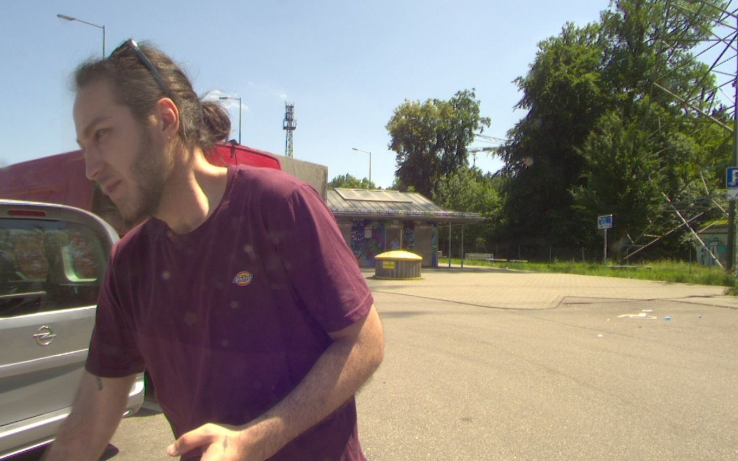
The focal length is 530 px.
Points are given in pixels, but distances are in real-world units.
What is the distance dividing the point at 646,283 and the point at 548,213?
102 feet

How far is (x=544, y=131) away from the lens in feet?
169

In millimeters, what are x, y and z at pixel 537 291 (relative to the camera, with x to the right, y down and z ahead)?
(5459, 1912, 17845)

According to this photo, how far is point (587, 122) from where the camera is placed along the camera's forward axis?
5154cm

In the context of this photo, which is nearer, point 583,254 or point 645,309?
point 645,309

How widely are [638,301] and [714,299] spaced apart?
83.0 inches

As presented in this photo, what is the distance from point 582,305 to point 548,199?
40967 mm

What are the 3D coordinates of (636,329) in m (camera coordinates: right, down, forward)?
(4.83, 1.73, 10.05)

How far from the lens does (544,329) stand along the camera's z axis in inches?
389

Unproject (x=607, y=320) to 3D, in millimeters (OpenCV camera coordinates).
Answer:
(4855, 1775, 11280)

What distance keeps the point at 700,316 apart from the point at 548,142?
134 ft

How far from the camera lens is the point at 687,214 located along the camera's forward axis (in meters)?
42.5

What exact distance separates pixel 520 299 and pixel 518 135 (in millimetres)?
41518

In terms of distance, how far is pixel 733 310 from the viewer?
13119mm

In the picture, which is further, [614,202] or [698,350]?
[614,202]

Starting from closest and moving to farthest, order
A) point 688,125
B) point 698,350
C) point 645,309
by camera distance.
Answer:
point 698,350
point 645,309
point 688,125

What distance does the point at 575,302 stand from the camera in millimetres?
14845

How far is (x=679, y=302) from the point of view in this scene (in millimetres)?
14902

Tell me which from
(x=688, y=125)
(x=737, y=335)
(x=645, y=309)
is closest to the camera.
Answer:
(x=737, y=335)

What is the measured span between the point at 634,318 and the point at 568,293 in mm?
5524

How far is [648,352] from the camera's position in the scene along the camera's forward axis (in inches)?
307

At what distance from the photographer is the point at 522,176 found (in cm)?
5207
